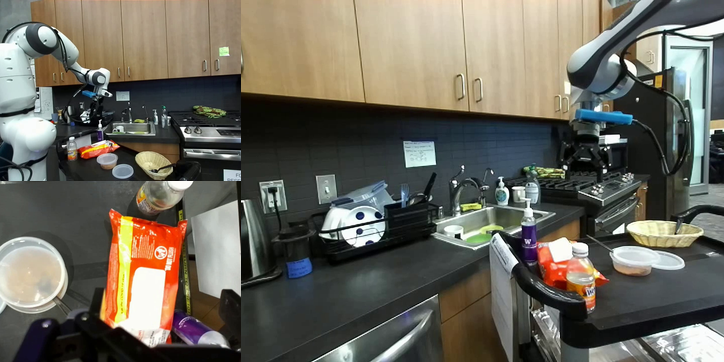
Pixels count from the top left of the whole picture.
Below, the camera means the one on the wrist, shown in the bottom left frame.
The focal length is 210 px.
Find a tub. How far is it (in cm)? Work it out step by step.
Position in the image: (27, 273)
Edges: (1, 245), (53, 299)
Apparent size = sqrt((53 - 1)**2 + (299 - 245)**2) = 75 px
Physical size ~ 11.8 cm
Distance from the camera = focal length * physical size / apparent size = 210 * 11.8 / 75 = 33.0 cm
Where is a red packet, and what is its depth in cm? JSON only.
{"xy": [144, 276], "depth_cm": 37.5}
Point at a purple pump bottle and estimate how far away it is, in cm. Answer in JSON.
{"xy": [198, 331], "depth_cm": 34.3}
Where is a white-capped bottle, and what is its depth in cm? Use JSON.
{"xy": [160, 195], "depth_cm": 31.8}
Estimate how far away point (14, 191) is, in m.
0.380
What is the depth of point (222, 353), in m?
0.091
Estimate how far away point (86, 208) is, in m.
0.403
